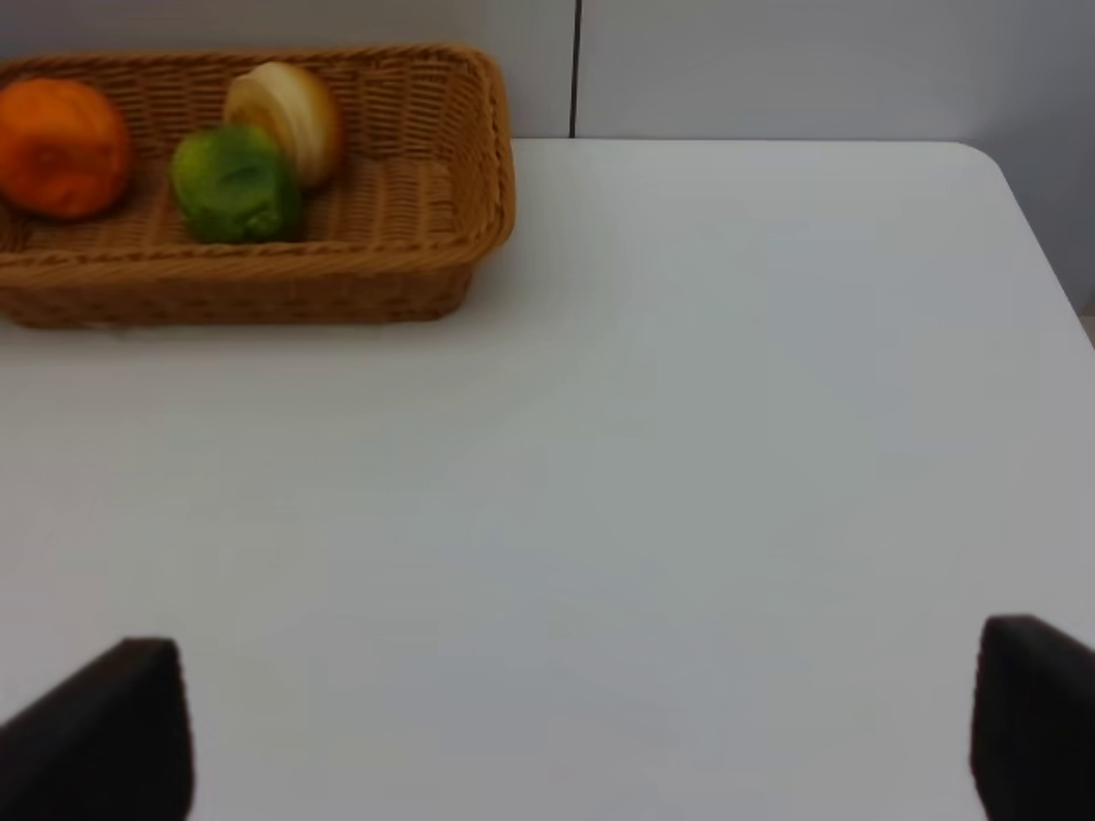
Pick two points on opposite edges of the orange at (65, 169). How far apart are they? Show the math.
True size ≈ 7.1 cm
Edges: (65, 81), (65, 218)
Size in pixels = 218 − 81 = 137 px
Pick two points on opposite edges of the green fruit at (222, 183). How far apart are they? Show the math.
True size ≈ 6.1 cm
Edges: (173, 183), (296, 183)
Size in pixels = 296 − 173 = 123 px
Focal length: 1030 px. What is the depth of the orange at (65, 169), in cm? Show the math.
Depth = focal length × true size ÷ size in pixels = 1030 × 7.1 ÷ 137 = 53.4 cm
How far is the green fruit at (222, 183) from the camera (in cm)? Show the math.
Depth = focal length × true size ÷ size in pixels = 1030 × 6.1 ÷ 123 = 51.1 cm
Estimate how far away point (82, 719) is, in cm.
9.7
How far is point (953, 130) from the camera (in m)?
0.680
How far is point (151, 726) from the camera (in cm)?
10.9
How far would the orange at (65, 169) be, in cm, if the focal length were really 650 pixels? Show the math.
Depth = focal length × true size ÷ size in pixels = 650 × 7.1 ÷ 137 = 33.7 cm
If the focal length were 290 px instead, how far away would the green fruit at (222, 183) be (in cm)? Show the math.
Depth = focal length × true size ÷ size in pixels = 290 × 6.1 ÷ 123 = 14.4 cm
